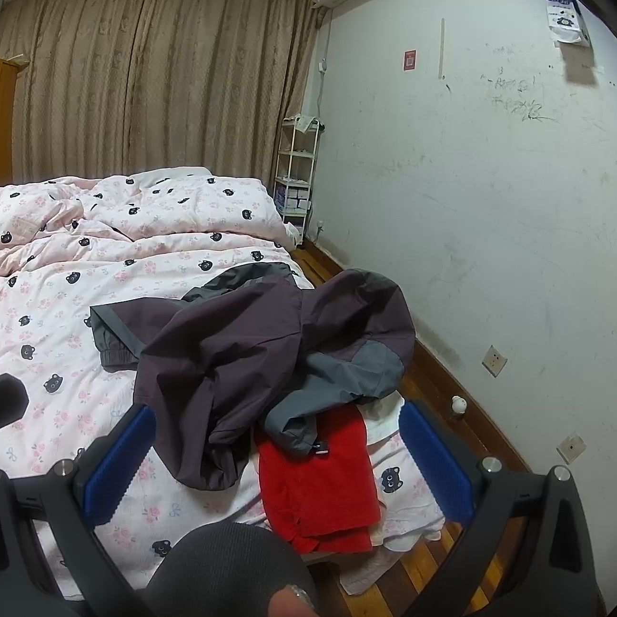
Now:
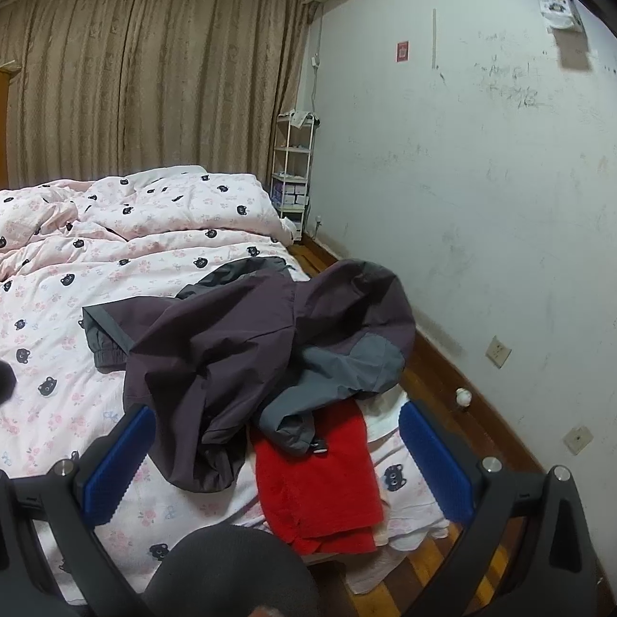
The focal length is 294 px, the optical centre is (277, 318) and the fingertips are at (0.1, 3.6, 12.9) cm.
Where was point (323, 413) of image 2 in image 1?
[325, 417]
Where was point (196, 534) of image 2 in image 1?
[197, 531]
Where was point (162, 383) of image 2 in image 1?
[172, 384]
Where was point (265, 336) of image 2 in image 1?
[272, 342]
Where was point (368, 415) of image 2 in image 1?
[368, 419]
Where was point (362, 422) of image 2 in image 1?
[362, 425]
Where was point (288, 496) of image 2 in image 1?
[289, 496]
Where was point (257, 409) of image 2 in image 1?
[263, 411]
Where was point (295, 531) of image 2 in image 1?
[295, 530]
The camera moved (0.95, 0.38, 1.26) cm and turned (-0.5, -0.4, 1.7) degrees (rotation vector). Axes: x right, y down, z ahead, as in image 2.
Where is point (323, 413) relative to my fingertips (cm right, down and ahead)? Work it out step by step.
Same point in image 1: (325, 417)
Lens distortion: small
With the camera's turn undone = (325, 417) rotated by (0.5, 0.4, -1.7) degrees = (330, 413)
Parallax in x = 330 - 323 = 7 px, too small to triangulate
Depth by eye: about 29.1 cm
Right of the camera: about 4.7 cm
Down from the camera: about 9.9 cm
From the fingertips = (right, down, depth) - fingertips = (4.7, 9.9, 29.1) - (0.1, 3.6, 12.9) = (4.6, 6.3, 16.2) cm
Between the fingers? no
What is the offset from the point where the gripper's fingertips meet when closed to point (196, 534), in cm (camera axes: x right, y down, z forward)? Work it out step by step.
Same point in image 1: (197, 531)
Lens distortion: too large to triangulate
Depth by eye: about 24.0 cm
Right of the camera: about -8.6 cm
Down from the camera: about 22.9 cm
From the fingertips = (right, down, depth) - fingertips = (-8.6, 22.9, 24.0) - (0.1, 3.6, 12.9) = (-8.7, 19.3, 11.1) cm
Between the fingers? no
